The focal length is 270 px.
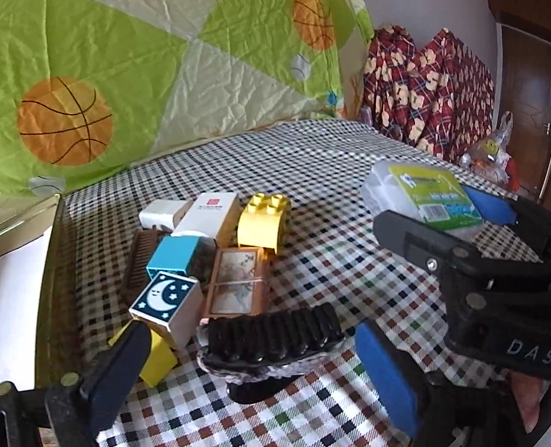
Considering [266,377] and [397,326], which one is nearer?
[266,377]

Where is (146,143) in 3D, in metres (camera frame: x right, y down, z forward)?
(-0.214, -0.141, 0.400)

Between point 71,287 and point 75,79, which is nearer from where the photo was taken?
point 71,287

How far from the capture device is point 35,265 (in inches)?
8.24

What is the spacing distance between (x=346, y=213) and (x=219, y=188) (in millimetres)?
158

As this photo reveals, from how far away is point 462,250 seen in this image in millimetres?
81

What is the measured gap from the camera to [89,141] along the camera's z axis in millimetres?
329

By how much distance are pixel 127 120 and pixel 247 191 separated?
24.2 cm

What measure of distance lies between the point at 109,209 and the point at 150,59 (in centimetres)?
25.2

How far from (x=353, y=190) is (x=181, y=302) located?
0.816 feet

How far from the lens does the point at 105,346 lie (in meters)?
0.143

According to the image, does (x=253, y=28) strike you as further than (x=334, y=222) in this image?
Yes

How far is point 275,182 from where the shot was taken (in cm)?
34.4

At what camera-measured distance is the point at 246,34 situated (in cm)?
41.9

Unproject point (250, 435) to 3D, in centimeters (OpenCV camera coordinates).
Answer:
(-1.1, 10.8, 10.5)

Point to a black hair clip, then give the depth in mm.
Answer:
(272, 339), 116 mm

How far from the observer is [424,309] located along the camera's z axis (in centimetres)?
16.9

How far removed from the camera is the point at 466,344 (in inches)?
2.30
